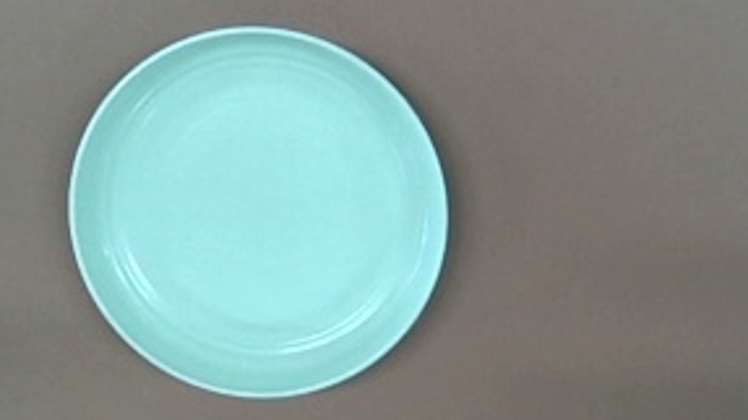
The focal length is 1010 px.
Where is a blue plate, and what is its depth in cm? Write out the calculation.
Pixel: (254, 199)
Opposite edges: (69, 212), (446, 212)
Size in the image = 446 − 69 = 377 px
Actual size ≈ 19.9 cm
Depth = focal length × actual size / size in the image = 1010 × 19.9 / 377 = 53.3 cm
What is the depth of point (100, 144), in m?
0.527
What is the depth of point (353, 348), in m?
0.548
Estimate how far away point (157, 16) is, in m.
0.533
